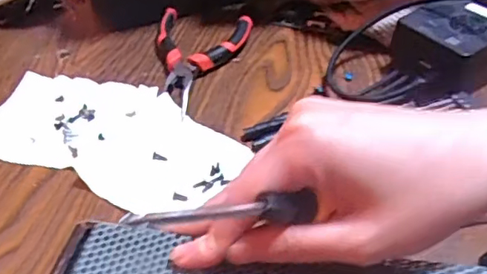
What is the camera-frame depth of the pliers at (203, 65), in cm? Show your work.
Opposite edges: (176, 11), (176, 100)
Actual size across the line of sight ≈ 8.2 cm
Size in the image = 100 - 11 = 89 px
Focal length ≈ 550 px
Distance from the camera = focal length × actual size / size in the image = 550 × 8.2 / 89 = 50.7 cm
